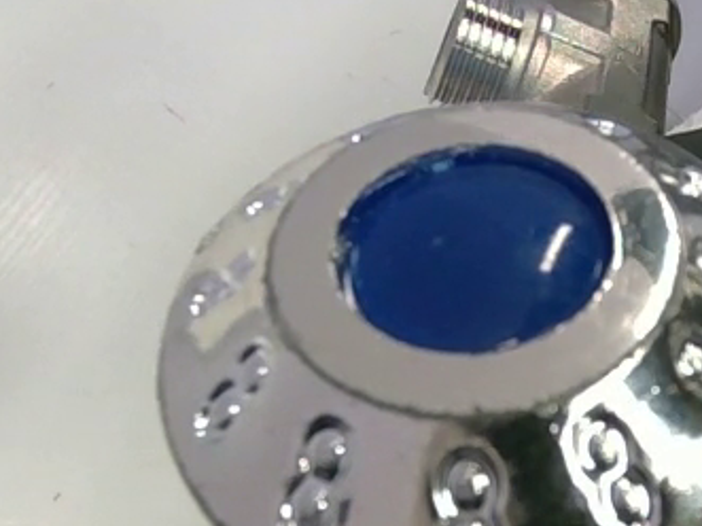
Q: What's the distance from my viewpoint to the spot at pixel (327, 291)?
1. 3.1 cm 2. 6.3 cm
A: 2. 6.3 cm
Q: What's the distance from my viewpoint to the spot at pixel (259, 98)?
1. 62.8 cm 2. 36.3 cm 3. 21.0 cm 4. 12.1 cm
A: 1. 62.8 cm
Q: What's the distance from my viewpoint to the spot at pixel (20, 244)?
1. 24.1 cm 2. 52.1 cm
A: 2. 52.1 cm
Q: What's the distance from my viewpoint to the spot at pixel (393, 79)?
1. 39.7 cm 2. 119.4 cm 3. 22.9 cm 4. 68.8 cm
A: 4. 68.8 cm
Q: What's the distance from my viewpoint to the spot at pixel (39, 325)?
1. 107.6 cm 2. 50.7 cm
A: 2. 50.7 cm
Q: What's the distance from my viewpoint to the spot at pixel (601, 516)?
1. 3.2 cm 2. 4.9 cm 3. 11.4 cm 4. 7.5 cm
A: 2. 4.9 cm
